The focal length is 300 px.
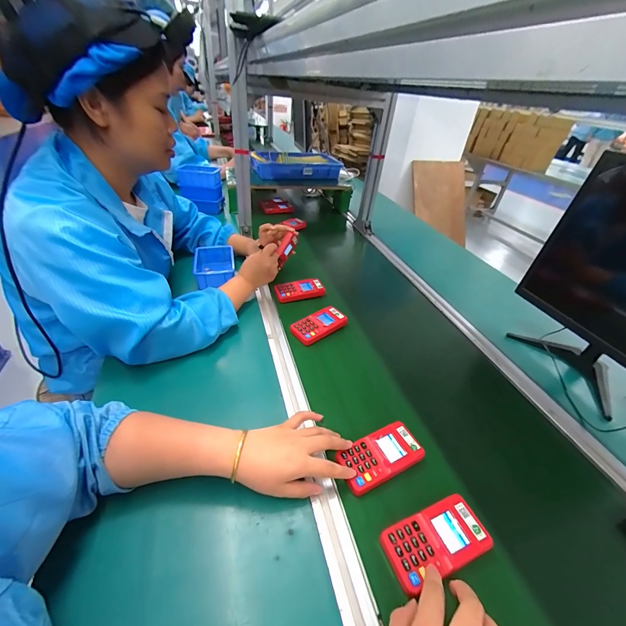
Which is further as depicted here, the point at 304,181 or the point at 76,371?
the point at 304,181

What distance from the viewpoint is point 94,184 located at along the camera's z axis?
50.9cm

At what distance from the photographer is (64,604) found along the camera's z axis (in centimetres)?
29.1

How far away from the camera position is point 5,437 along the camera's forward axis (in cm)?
28.0

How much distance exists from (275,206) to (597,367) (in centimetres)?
107.5

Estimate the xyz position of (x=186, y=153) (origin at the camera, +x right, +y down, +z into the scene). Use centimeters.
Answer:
(-53.0, -67.2, 126.0)

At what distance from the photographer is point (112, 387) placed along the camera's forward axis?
20.03 inches

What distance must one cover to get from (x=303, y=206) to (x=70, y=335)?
1008mm

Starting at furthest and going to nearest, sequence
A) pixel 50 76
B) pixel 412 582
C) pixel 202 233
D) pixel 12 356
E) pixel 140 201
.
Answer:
pixel 12 356
pixel 202 233
pixel 140 201
pixel 50 76
pixel 412 582

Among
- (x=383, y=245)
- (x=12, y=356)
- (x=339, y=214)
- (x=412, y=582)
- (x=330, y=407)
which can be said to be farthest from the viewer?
(x=12, y=356)

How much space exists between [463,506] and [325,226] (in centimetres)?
99.6

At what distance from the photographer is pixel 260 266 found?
68.1 cm

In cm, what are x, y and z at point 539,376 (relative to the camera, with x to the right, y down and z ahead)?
(49.6, 14.0, 65.7)

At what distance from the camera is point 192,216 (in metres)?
0.825

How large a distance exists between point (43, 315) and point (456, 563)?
76.1 cm

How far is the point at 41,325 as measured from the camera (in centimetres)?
57.8

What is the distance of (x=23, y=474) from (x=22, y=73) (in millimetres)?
543

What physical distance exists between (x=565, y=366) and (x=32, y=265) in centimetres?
100.5

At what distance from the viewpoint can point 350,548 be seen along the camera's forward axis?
0.362m

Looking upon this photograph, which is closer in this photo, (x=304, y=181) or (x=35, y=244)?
(x=35, y=244)

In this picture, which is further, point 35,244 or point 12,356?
point 12,356

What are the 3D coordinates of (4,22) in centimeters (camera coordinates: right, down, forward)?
(-42.8, -40.2, 41.5)

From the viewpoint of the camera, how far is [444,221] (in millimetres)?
2167
